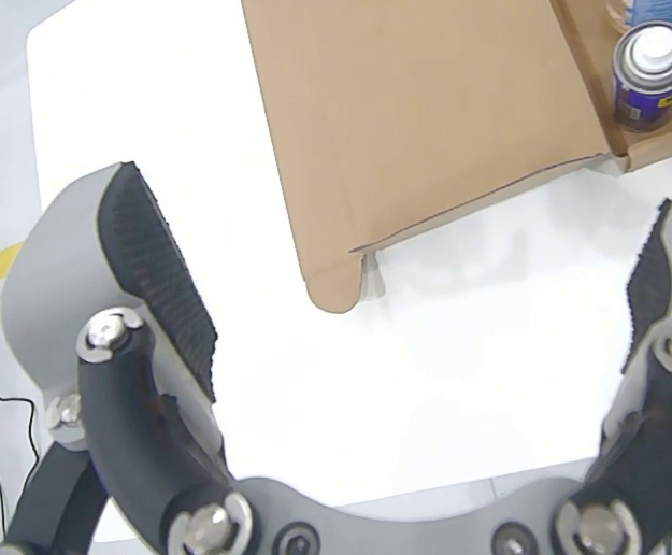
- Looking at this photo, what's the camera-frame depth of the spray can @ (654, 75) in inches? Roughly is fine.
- Around 10 inches
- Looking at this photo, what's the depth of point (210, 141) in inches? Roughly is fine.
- Around 20 inches
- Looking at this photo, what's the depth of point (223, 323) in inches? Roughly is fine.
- Around 20 inches
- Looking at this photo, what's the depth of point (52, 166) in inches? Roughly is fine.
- Around 25 inches
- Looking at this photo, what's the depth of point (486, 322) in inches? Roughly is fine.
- Around 15 inches
